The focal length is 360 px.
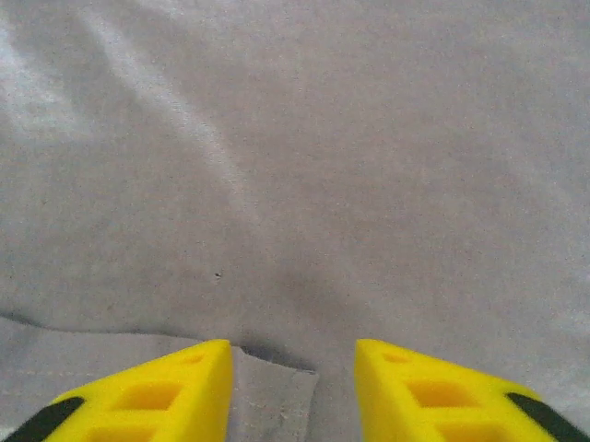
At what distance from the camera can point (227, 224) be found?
0.13m

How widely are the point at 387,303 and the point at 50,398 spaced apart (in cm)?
12.1

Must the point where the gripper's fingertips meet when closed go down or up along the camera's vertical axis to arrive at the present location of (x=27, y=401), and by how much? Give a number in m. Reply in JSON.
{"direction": "down", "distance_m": 0.026}

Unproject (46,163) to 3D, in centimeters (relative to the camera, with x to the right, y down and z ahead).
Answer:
(-8.5, -2.0, 12.5)

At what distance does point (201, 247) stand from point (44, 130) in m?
0.07

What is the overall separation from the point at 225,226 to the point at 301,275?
0.106 feet

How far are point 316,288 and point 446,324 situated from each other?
0.165 feet

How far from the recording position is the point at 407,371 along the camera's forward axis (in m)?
0.07

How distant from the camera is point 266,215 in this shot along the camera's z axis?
0.425ft

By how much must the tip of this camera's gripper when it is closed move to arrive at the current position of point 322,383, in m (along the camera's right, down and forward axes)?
(0.011, 0.023, 0.036)

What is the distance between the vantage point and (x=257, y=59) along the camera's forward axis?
13.1cm

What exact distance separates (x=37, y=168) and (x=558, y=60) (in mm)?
197

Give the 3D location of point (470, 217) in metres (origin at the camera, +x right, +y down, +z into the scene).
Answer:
(0.068, -0.002, 0.135)

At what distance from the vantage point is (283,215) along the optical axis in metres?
0.13

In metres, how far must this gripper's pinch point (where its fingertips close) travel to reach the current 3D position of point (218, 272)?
0.05

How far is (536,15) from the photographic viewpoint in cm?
13.8

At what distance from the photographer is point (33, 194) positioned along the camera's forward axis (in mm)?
124

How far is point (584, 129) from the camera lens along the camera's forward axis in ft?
0.46

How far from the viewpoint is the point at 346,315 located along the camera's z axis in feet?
0.43

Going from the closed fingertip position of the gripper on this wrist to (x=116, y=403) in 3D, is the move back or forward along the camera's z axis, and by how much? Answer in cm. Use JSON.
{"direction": "back", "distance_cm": 2.9}

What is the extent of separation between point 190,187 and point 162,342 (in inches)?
2.16

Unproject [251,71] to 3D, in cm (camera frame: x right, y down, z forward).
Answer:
(-1.4, -5.5, 13.0)
